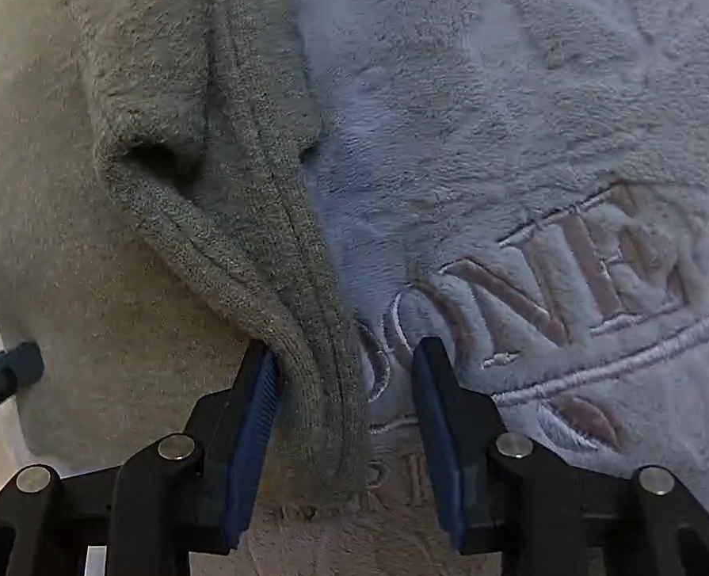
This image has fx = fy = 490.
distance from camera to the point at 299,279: 11 cm
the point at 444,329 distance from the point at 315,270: 3 cm
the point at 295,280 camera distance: 11 cm
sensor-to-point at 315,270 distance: 11 cm
